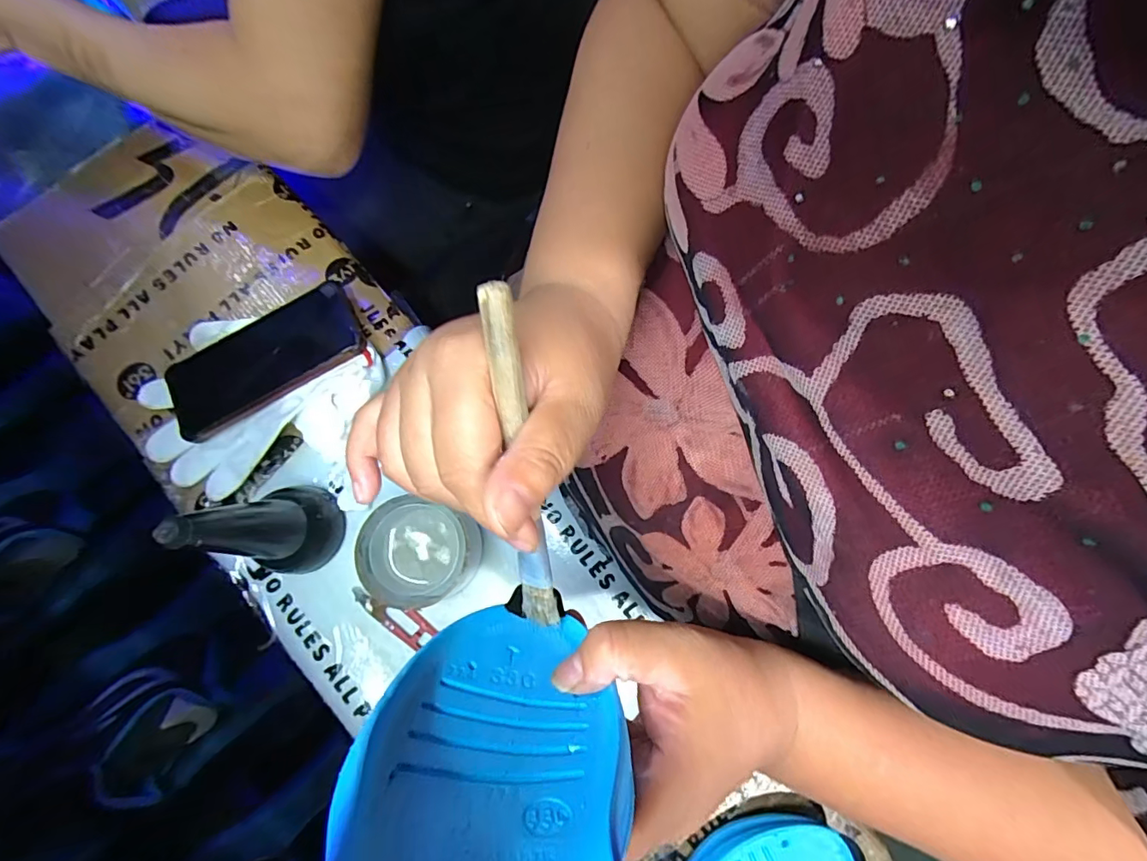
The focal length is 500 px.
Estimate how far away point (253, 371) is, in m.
0.430
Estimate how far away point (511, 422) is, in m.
0.191
